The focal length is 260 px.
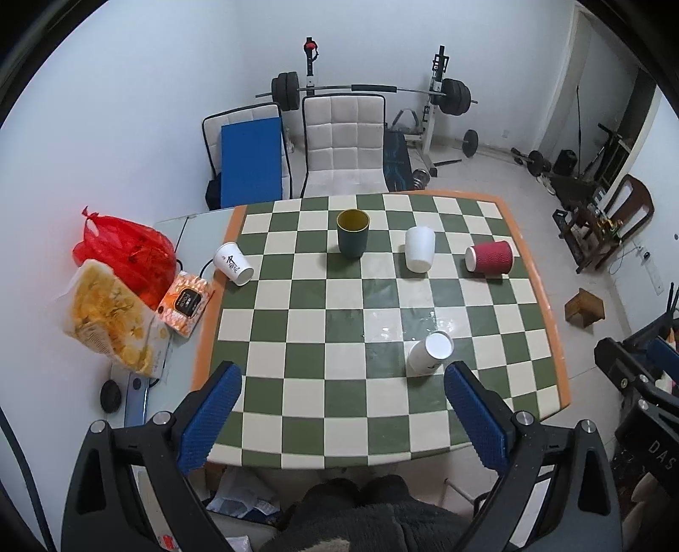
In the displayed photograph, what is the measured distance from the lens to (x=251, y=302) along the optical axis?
561mm

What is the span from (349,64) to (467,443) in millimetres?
2401

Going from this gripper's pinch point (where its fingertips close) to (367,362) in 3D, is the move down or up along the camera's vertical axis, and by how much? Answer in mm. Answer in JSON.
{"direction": "down", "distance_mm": 111}

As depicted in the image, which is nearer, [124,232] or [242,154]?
[124,232]

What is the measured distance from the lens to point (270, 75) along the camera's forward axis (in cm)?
154.1

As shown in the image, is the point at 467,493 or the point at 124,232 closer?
the point at 124,232

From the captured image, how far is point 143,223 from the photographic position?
659mm

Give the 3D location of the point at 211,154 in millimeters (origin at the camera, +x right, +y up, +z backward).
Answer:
(-666, 684, -1085)

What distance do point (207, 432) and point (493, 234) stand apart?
795 mm

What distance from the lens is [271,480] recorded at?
88.4cm

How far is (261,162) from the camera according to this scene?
104.4 centimetres

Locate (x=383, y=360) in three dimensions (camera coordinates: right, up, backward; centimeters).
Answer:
(8.3, -14.3, -49.4)

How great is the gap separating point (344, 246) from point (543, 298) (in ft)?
1.823

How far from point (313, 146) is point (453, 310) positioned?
1049mm

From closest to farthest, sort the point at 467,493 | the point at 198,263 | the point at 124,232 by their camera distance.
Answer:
the point at 124,232 → the point at 198,263 → the point at 467,493

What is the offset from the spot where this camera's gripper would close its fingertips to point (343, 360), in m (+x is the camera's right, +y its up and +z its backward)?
(0.003, -0.107, -0.365)

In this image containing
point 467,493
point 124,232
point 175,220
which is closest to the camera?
point 124,232

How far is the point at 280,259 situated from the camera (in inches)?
24.37

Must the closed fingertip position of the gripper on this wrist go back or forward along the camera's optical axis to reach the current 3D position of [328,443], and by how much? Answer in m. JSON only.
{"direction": "forward", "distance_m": 0.283}

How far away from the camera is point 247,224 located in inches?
26.88

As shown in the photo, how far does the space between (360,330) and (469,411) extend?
0.444 meters

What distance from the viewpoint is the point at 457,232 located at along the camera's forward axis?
66.4cm

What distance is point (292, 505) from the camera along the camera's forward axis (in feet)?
2.696

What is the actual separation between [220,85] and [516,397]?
73.85 inches

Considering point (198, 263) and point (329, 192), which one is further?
point (329, 192)

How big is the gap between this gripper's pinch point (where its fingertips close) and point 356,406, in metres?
0.371

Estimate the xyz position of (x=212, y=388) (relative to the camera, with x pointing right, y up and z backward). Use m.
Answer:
(-0.051, -0.040, -0.088)
